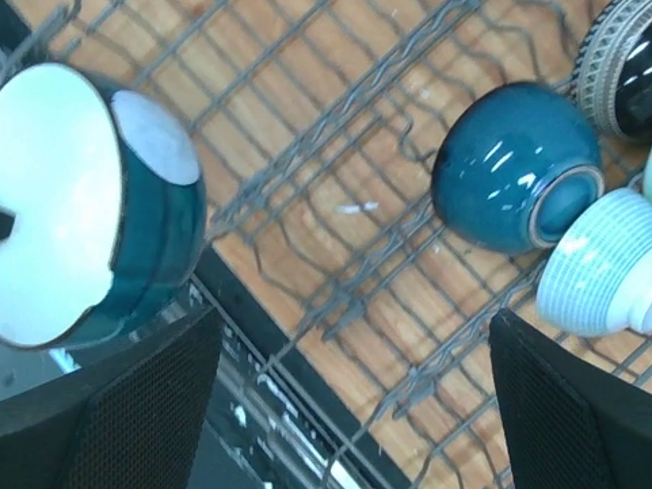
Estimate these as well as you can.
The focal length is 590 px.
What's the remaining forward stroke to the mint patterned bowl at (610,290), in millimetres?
134 mm
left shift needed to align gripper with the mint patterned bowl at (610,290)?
nope
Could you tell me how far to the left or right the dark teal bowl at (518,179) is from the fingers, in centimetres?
right 9.2 cm
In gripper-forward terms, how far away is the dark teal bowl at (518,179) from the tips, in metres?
0.178 m
